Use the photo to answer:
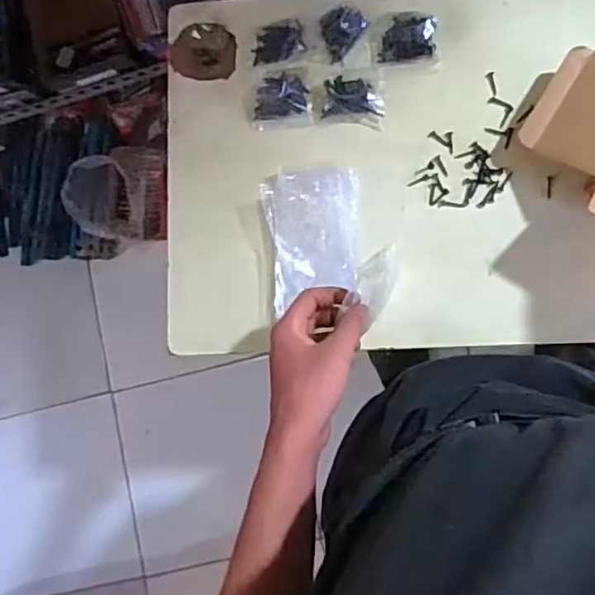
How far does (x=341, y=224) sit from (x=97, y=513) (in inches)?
49.49

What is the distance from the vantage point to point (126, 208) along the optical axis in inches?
56.64

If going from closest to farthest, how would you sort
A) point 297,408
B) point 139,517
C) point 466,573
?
point 466,573 < point 297,408 < point 139,517

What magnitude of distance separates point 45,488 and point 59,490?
30 mm

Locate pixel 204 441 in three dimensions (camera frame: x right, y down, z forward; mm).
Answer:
(-204, 319, 1575)

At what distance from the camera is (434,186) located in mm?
645

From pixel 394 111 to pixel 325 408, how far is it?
1.065ft

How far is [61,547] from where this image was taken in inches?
64.40

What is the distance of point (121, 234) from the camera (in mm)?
1468

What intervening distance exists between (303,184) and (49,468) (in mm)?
1259

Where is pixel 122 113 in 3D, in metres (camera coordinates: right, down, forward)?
(-0.387, -0.424, 1.445)

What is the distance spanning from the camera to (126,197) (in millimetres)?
1427

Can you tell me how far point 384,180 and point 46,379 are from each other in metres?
1.239

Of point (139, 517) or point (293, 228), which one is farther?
point (139, 517)

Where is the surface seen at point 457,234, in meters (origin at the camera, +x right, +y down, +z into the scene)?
(0.169, -0.069, 0.642)

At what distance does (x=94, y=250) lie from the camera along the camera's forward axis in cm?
150.4

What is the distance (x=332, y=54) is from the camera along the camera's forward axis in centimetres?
66.9

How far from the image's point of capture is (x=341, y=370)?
523 millimetres

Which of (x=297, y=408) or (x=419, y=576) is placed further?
(x=297, y=408)

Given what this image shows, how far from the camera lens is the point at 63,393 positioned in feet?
5.436

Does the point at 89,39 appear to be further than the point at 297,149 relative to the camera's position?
Yes

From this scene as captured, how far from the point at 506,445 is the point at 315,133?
0.417 m

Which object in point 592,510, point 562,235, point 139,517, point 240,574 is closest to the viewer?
point 592,510
